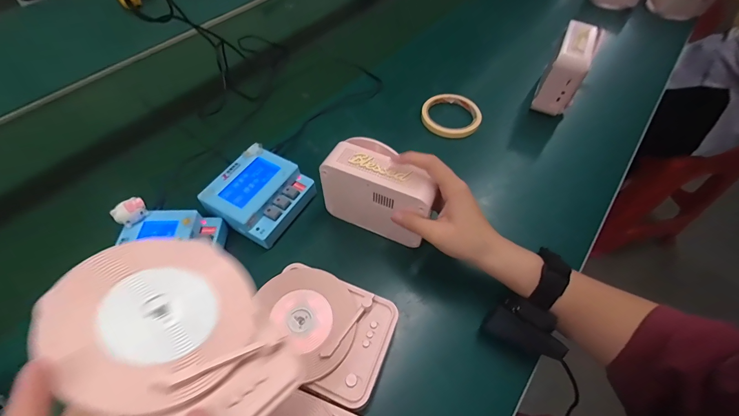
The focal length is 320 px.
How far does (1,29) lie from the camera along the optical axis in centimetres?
72.1

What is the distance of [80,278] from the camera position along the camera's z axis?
175mm

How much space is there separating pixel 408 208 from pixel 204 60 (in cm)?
50.7

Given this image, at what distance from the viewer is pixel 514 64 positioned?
832 mm

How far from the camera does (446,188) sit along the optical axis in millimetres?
320

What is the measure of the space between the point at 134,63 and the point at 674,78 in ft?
4.221

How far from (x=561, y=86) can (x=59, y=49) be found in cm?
104.1

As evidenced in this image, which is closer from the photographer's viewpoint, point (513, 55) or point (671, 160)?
point (513, 55)

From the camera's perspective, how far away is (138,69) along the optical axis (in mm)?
568

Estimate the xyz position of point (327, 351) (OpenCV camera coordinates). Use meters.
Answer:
(-0.037, 0.125, 0.281)

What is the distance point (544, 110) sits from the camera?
530mm

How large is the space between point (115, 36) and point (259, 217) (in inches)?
29.19

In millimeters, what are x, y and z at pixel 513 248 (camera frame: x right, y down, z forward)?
(146, 42, 328)

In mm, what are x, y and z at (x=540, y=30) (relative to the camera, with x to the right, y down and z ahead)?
(446, -464, 846)

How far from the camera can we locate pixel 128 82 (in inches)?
22.61

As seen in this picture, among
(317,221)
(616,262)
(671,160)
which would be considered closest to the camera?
(317,221)

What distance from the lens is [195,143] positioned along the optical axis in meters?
0.513

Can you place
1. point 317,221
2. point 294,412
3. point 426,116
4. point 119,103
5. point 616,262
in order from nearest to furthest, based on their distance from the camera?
point 294,412
point 317,221
point 426,116
point 119,103
point 616,262

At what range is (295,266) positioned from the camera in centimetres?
33.4

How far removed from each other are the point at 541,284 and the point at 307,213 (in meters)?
0.277

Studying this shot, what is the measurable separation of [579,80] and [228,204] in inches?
20.07

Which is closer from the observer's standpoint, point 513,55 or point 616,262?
point 513,55

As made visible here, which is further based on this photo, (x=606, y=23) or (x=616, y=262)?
(x=616, y=262)
